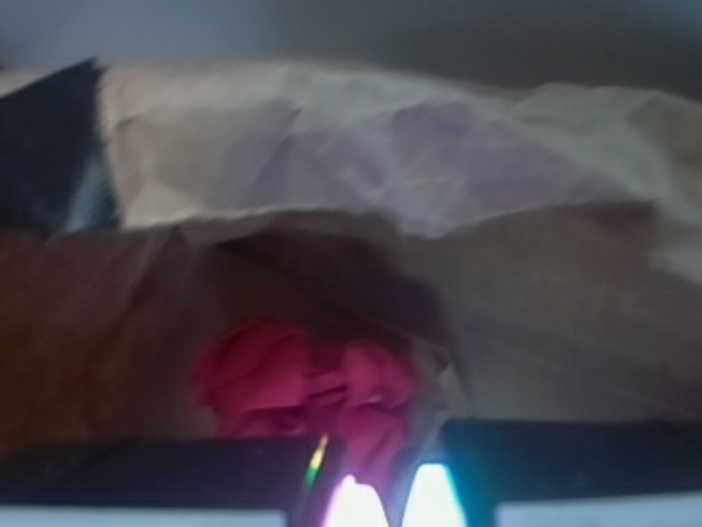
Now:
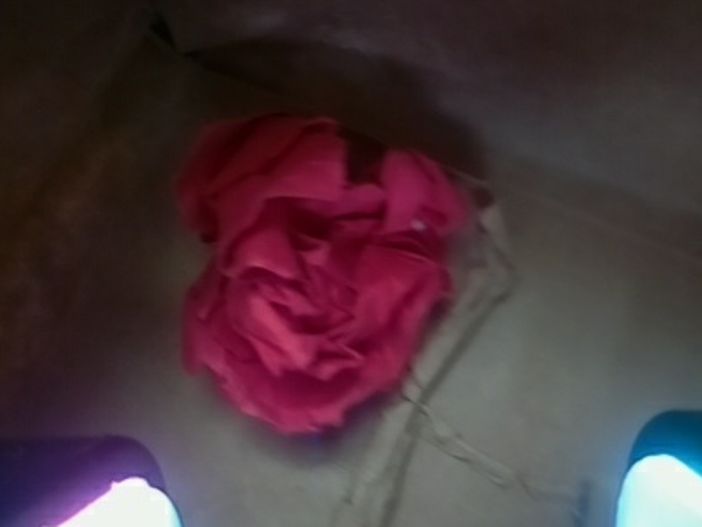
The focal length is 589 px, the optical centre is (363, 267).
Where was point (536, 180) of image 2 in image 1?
[488, 328]
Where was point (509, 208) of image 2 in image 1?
[468, 356]
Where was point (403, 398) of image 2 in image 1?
out of view
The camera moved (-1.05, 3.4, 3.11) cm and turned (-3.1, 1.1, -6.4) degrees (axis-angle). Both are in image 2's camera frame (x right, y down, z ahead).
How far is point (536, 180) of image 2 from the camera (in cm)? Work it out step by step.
Same point in image 1: (488, 328)
Lens distortion: small
Corrected for the turn = (488, 328) rotated by (3.1, -1.1, 6.4) degrees = (470, 309)
Shift in y = 309 − 180 = 129 px
Pixels from centre = 309 − 267 = 42 px
Depth = (focal length × move down − pixels from centre × move ahead) ÷ shift = (589 × 3.4 − 42 × 3.11) ÷ 129 = (2002.6 − 130.62) ÷ 129 = 1871.98 ÷ 129 = 14.5 cm
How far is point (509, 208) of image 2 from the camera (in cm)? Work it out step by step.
Same point in image 1: (468, 356)
Lens distortion: small
Corrected for the turn = (468, 356) rotated by (3.1, -1.1, 6.4) degrees = (447, 334)
Shift in y = 334 − 208 = 126 px
Pixels from centre = 334 − 267 = 67 px
Depth = (focal length × move down − pixels from centre × move ahead) ÷ shift = (589 × 3.4 − 67 × 3.11) ÷ 126 = (2002.6 − 208.37) ÷ 126 = 1794.23 ÷ 126 = 14.2 cm
